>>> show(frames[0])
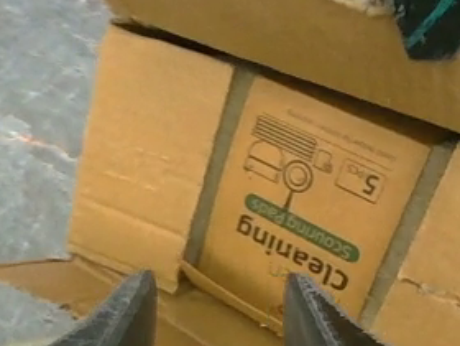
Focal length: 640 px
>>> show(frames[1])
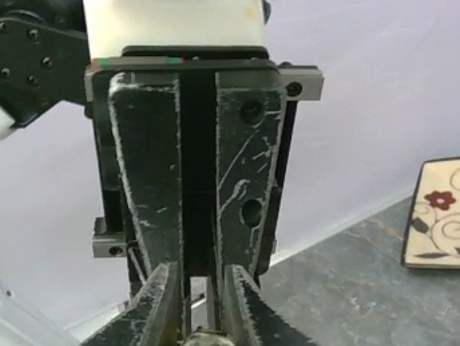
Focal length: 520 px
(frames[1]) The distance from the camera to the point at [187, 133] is 169 mm.
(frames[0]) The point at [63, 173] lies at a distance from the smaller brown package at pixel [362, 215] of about 256 mm.
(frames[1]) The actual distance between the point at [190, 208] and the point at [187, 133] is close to 25 mm.
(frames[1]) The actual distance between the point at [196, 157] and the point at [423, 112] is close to 701 mm.
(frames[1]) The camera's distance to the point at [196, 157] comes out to 171 mm.
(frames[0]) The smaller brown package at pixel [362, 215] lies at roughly 229 mm from the camera.
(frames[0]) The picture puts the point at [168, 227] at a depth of 270 mm.
